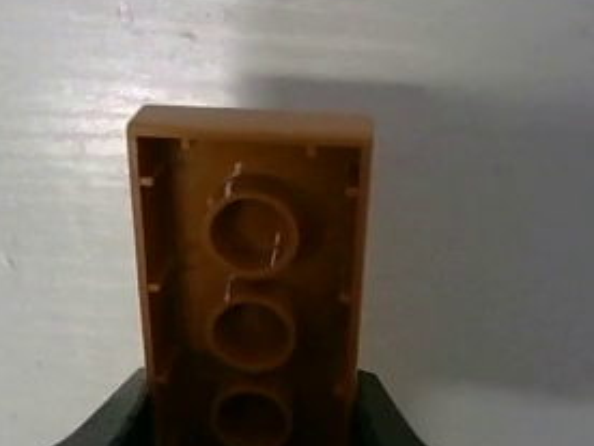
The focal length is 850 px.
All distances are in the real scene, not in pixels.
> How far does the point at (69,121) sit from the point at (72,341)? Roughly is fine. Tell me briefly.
My estimate is 47 mm.
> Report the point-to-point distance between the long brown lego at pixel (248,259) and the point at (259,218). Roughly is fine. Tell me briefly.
Roughly 6 mm.
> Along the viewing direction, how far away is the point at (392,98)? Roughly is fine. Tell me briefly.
139 mm, roughly.
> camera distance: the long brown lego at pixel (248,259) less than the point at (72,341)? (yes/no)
Yes
